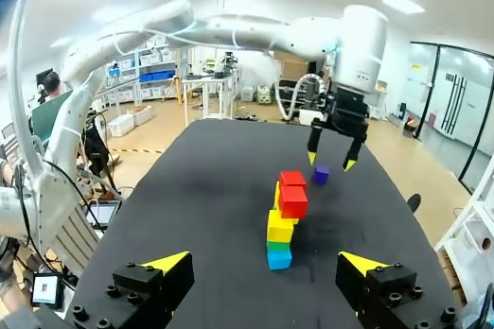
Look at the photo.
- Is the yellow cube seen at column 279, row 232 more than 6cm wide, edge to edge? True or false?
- False
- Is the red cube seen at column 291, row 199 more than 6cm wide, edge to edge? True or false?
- False
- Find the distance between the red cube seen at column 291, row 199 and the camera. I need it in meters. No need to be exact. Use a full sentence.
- The red cube seen at column 291, row 199 appears at a camera distance of 0.24m.
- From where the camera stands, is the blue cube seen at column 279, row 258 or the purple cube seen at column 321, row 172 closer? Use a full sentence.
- Between the blue cube seen at column 279, row 258 and the purple cube seen at column 321, row 172, the lens is nearest to the blue cube.
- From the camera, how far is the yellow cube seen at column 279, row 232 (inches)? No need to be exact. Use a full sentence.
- The yellow cube seen at column 279, row 232 is at a depth of 10in.
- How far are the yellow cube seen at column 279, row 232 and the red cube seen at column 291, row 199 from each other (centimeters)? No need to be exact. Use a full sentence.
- Measured point to point, the yellow cube seen at column 279, row 232 and the red cube seen at column 291, row 199 are 5cm apart.
